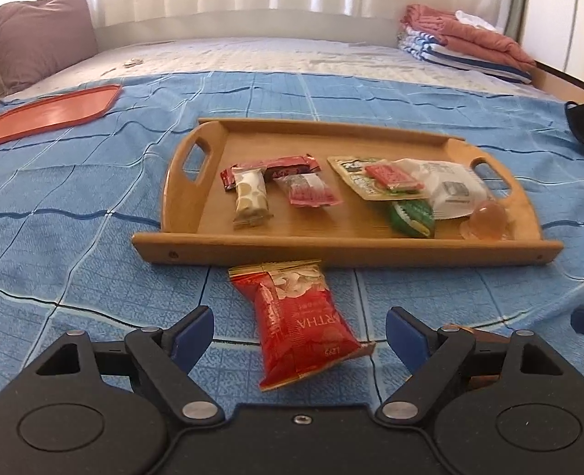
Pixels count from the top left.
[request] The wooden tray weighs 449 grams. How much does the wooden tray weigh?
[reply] 449 grams
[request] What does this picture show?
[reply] A gripper reaches toward a red packet on a blue bedspread, with a wooden tray of small packaged items just behind it.
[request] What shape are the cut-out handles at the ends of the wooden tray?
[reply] They are oval.
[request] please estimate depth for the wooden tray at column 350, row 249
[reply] Looks like 24.1cm.
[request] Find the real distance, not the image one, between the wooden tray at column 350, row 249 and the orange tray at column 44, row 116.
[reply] Roughly 67.6cm in a straight line.
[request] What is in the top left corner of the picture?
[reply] It is a purplish-brown pillow or cushion.
